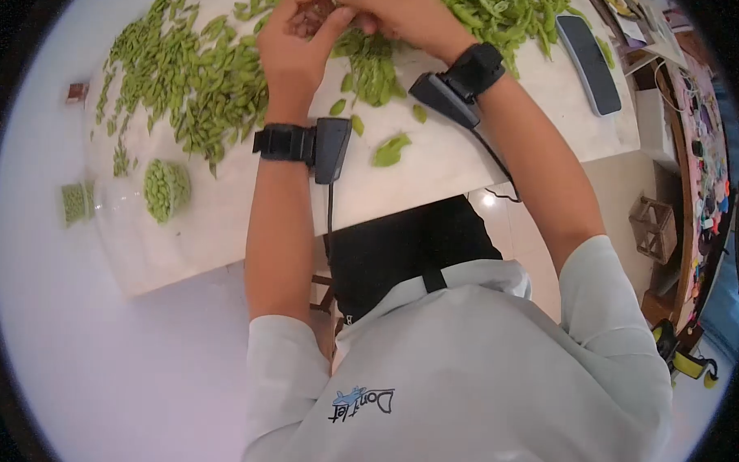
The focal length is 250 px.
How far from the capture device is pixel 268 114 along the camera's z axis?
212mm

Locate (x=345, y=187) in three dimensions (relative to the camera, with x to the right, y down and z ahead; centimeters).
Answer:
(-2.8, -5.0, 28.5)

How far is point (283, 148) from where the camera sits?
0.23m

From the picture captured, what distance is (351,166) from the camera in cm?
27.5

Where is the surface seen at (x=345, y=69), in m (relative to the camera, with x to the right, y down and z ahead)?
(-0.028, -0.184, 0.242)

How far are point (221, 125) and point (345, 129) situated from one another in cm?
18.0

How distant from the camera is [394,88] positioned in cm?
24.0

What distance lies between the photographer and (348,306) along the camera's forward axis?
1.357 ft

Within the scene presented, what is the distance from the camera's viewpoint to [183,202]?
295 mm

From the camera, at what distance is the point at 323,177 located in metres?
0.25

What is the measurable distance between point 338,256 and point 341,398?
0.803ft

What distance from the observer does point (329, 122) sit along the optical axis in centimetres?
24.4

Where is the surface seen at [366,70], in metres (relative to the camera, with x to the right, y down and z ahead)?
(-0.003, -0.177, 0.235)

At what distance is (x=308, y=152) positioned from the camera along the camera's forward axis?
0.24 m
